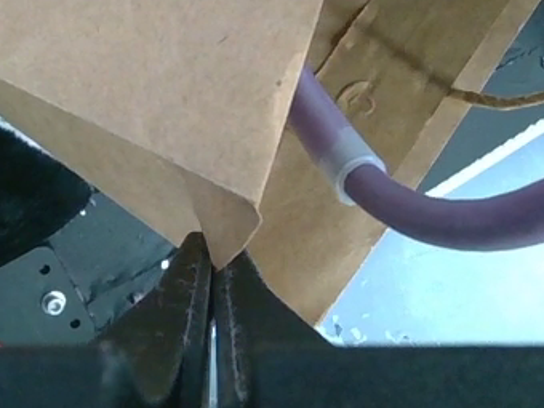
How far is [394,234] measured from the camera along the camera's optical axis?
1.684 ft

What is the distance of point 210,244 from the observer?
0.12 m

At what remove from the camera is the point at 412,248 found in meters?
0.52

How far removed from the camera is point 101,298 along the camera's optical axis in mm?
420

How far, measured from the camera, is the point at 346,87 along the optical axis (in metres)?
0.23

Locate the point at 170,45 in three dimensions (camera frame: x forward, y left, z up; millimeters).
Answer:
(100, 15, 24)

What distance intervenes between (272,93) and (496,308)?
0.53 m

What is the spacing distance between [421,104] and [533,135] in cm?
35.8

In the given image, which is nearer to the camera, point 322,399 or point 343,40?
point 322,399

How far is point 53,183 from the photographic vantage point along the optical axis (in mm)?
377

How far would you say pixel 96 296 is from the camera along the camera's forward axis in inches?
16.48

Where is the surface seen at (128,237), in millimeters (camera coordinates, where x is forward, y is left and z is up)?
(418, 88, -20)

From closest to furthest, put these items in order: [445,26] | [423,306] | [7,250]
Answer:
1. [445,26]
2. [7,250]
3. [423,306]

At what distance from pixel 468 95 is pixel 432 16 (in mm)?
28

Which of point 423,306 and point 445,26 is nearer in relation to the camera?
point 445,26

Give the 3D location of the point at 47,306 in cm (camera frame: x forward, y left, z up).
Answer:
(40.7, 13.4, -6.1)

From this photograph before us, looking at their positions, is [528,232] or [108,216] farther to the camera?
[108,216]

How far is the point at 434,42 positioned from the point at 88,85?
0.15m

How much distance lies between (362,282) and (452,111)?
0.971ft

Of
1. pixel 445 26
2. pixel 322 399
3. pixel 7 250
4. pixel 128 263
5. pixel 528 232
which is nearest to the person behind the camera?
pixel 322 399

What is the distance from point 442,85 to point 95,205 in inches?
9.58

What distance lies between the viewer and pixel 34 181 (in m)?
0.37

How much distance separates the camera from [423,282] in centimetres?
53.8
